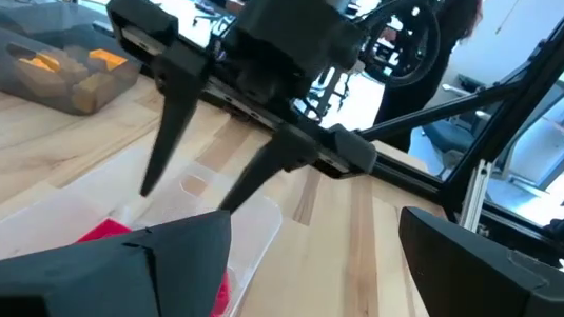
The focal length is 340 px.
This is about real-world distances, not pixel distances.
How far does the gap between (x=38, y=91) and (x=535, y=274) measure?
1.656 ft

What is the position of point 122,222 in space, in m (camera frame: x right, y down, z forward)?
(-0.151, 0.061, 0.322)

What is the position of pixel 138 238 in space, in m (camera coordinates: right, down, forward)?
(-0.030, 0.017, 0.070)

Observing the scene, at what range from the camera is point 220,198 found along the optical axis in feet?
1.33

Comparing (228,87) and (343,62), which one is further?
(228,87)

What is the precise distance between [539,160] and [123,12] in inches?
171.89

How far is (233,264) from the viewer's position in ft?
1.07

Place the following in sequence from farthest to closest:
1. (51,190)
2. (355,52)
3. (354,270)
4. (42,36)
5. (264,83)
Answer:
1. (42,36)
2. (354,270)
3. (51,190)
4. (264,83)
5. (355,52)

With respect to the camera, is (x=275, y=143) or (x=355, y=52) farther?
(x=275, y=143)

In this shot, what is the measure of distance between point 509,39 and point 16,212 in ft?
13.58

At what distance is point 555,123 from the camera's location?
3.42 meters

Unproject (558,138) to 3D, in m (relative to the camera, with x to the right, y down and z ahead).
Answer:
(2.820, -0.204, 3.435)

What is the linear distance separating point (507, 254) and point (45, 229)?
0.33 m

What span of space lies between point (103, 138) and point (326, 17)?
0.35 metres

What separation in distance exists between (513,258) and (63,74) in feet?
1.55

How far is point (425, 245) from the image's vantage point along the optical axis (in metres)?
0.09

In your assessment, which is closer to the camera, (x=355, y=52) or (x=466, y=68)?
(x=355, y=52)

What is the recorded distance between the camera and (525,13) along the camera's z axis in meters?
3.25

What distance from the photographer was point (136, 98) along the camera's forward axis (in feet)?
1.75

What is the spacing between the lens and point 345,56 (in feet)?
0.57

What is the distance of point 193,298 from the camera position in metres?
0.08

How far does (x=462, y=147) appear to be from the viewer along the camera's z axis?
225.7 cm

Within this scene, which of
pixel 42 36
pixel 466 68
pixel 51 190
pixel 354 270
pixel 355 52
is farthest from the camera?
pixel 466 68
